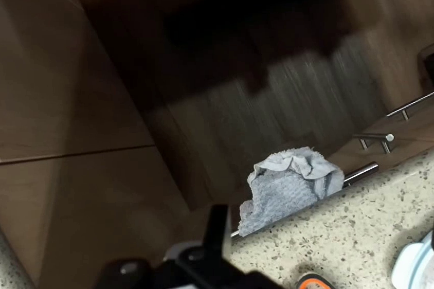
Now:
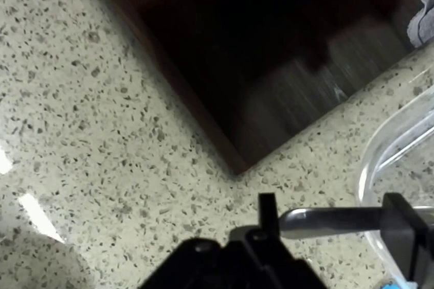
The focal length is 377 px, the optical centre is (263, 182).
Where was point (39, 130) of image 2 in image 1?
out of view
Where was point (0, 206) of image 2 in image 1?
out of view
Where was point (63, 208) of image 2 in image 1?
out of view
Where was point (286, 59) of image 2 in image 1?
[227, 78]
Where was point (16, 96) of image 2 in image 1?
out of view
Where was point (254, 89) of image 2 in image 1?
[193, 102]
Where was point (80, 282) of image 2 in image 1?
out of view
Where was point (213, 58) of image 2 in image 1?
[158, 65]
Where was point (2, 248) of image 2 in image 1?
out of view
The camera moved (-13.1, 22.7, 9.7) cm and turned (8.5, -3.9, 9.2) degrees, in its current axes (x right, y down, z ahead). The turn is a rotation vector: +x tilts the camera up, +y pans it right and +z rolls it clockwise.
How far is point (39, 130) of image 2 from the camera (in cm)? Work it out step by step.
Match in image 1: out of view, so can't triangulate
Depth ~ 24.4 cm
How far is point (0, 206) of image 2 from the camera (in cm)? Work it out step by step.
Match in image 1: out of view, so can't triangulate
Depth ~ 24.4 cm
